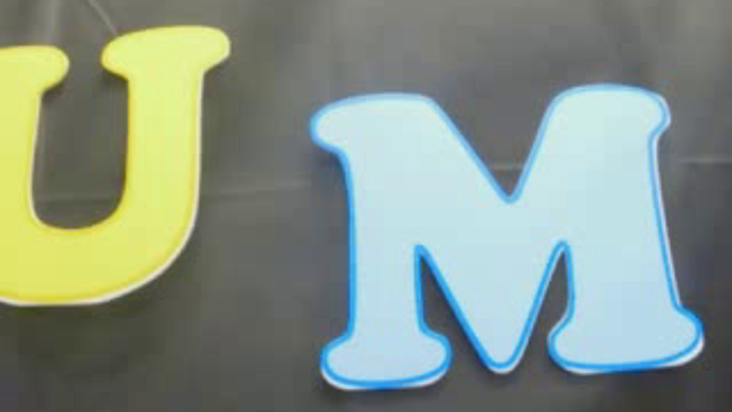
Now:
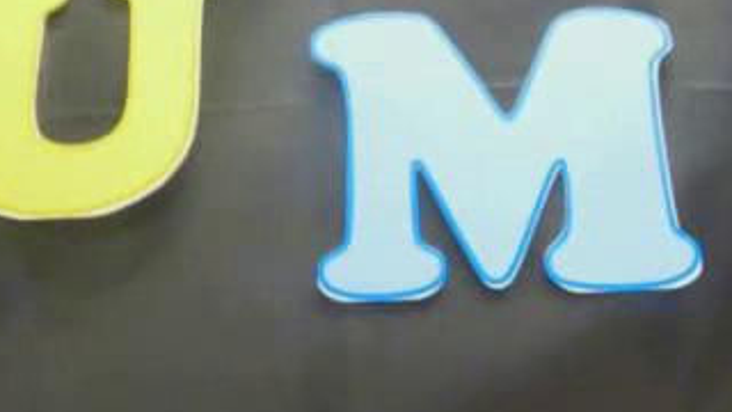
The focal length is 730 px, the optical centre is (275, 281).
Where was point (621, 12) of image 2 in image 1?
[619, 89]
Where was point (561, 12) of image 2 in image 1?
[560, 90]
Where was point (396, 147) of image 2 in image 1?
[399, 232]
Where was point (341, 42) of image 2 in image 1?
[342, 125]
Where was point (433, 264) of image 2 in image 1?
[438, 350]
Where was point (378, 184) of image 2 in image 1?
[381, 270]
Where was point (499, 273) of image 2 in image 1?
[504, 357]
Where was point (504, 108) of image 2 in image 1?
[506, 190]
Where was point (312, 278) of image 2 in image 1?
[315, 365]
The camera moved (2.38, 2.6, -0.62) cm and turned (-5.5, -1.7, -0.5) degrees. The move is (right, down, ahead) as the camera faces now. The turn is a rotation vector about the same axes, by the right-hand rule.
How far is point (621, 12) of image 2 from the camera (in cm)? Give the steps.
Match in image 1: (619, 89)
Lens distortion: too large to triangulate
Depth by eye ≈ 65.8 cm
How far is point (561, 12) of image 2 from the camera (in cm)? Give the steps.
Match in image 1: (560, 90)
Lens distortion: too large to triangulate
Depth by eye ≈ 66.9 cm
